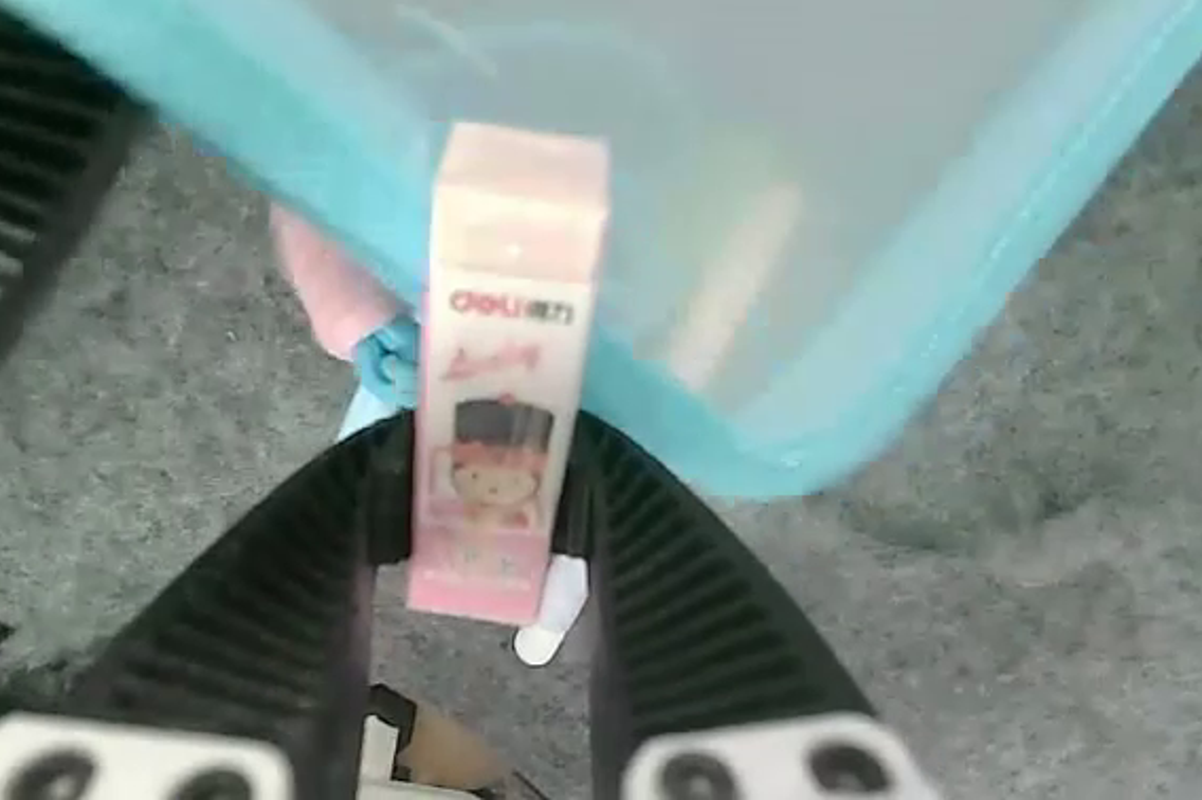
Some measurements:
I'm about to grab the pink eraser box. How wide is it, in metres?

0.018m

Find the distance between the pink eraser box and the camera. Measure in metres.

0.112m

